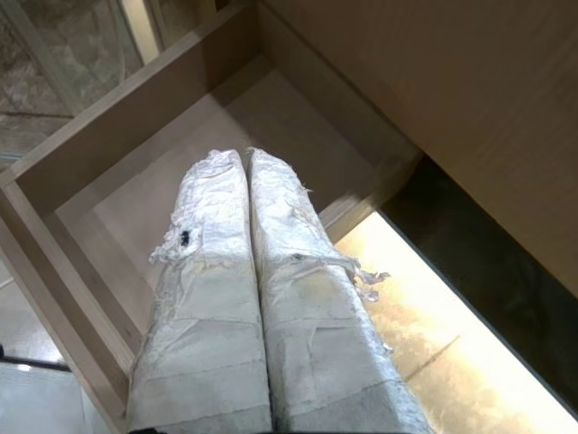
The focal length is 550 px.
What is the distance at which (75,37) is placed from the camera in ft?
3.436

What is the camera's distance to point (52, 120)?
0.989 metres

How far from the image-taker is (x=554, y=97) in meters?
0.367

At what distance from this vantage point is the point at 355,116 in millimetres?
656

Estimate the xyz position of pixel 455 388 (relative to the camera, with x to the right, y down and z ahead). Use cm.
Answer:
(24.5, 25.9, 90.3)

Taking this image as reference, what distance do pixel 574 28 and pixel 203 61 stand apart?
44.9cm

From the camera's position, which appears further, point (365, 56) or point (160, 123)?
point (160, 123)

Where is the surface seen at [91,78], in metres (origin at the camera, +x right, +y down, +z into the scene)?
(-0.382, -0.267, 1.021)

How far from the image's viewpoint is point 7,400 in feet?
2.075

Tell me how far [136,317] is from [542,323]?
0.482 metres

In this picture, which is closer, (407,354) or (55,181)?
(55,181)

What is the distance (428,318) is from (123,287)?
0.500 m

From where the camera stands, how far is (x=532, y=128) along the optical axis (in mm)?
402

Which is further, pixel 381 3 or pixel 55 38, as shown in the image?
pixel 55 38

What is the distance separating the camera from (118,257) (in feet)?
2.242

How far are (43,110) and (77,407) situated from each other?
60.0cm

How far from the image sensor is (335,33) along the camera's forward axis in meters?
0.517

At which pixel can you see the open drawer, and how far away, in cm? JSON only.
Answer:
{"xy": [126, 149], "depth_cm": 70.7}
